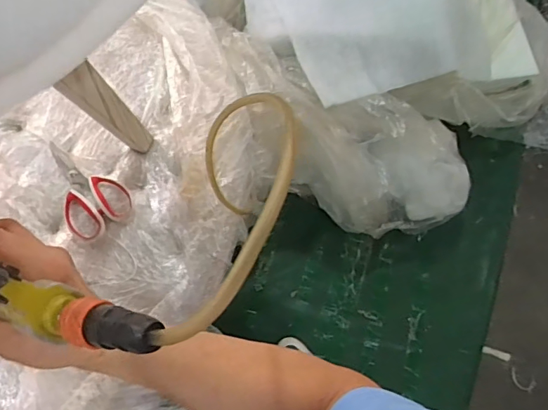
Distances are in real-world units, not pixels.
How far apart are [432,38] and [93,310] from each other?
1.201 meters

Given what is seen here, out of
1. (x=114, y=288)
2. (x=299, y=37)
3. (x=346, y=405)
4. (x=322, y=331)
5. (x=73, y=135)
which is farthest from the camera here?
(x=322, y=331)

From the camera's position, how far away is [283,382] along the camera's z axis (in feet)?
1.335

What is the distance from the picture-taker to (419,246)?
1447 millimetres

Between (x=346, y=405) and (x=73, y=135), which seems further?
(x=73, y=135)

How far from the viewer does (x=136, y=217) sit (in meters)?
0.709

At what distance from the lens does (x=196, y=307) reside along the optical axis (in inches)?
26.32

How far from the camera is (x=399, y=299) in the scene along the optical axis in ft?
4.621

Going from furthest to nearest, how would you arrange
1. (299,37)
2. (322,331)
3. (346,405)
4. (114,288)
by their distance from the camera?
1. (322,331)
2. (299,37)
3. (114,288)
4. (346,405)

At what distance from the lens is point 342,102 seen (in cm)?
122.2

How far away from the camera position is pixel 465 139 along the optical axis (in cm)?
157.1

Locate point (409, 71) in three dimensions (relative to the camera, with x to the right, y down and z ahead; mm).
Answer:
(365, -357, 1272)

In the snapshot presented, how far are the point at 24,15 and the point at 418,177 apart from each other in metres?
1.181

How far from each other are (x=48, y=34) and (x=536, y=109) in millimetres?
1557

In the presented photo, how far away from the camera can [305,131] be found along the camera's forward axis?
1.267 meters

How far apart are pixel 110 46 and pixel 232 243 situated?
413 mm

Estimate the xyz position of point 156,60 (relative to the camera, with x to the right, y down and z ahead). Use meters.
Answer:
(-0.202, -0.248, 0.814)

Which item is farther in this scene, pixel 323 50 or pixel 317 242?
pixel 317 242

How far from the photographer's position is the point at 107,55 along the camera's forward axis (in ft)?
2.685

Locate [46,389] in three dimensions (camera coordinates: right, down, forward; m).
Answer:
(-0.288, 0.234, 0.600)

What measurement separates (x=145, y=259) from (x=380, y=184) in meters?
0.791

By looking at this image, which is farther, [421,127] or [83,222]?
[421,127]

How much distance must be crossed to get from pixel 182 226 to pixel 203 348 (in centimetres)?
31.3
